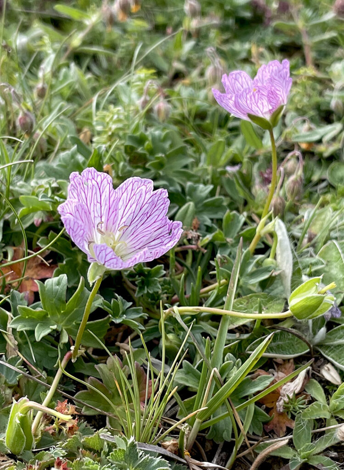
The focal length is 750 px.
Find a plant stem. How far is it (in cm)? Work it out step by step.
Location: (270, 192)
Edge pixels: (251, 254), (273, 131)
Apparent span = sqrt((273 - 251)^2 + (254 - 131)^2) = 125 px
Physical span ≈ 3.5 cm
Distance from the camera = focal length * physical span / apparent span = 750 * 3.5 / 125 = 21.0 cm
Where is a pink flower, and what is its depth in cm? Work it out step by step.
Location: (117, 219)
Edge pixels: (67, 199), (177, 242)
Apparent span = sqrt((177 - 67)^2 + (242 - 199)^2) = 118 px
Physical span ≈ 2.8 cm
Distance from the camera = focal length * physical span / apparent span = 750 * 2.8 / 118 = 17.8 cm
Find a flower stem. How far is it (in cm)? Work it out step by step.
Location: (228, 313)
Edge pixels: (166, 310), (291, 316)
Apparent span = sqrt((291 - 166)^2 + (316 - 310)^2) = 125 px
Physical span ≈ 3.2 cm
Distance from the camera = focal length * physical span / apparent span = 750 * 3.2 / 125 = 19.2 cm
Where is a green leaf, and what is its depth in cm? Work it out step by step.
Location: (234, 380)
Edge pixels: (201, 420), (272, 333)
Apparent span = sqrt((272 - 201)^2 + (420 - 333)^2) = 112 px
Physical span ≈ 2.7 cm
Distance from the camera = focal length * physical span / apparent span = 750 * 2.7 / 112 = 18.1 cm
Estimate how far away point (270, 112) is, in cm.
20.6
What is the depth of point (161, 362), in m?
0.205
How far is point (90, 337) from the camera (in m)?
0.198
